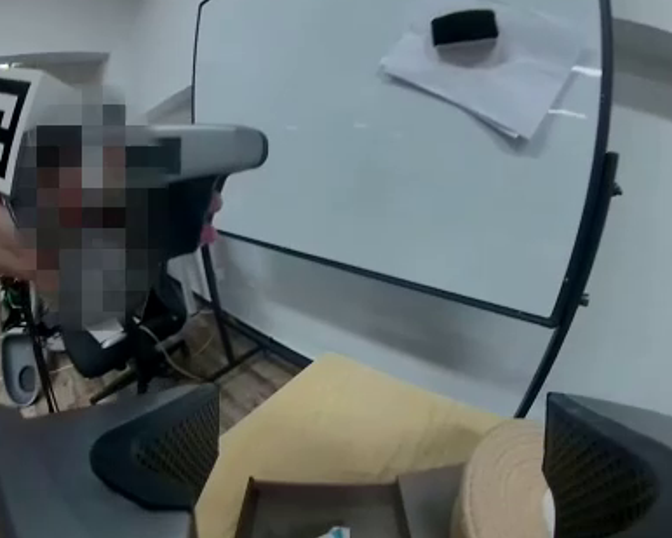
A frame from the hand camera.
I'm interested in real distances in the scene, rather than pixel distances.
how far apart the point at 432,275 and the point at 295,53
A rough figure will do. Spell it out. sixty-three centimetres
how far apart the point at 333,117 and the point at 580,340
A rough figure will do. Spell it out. ninety-three centimetres
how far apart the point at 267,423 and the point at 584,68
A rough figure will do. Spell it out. seventy-four centimetres
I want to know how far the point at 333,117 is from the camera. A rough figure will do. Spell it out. fifty-four centimetres
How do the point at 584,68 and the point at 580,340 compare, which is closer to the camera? the point at 584,68
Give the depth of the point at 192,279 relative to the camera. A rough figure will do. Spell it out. two hundred eighteen centimetres
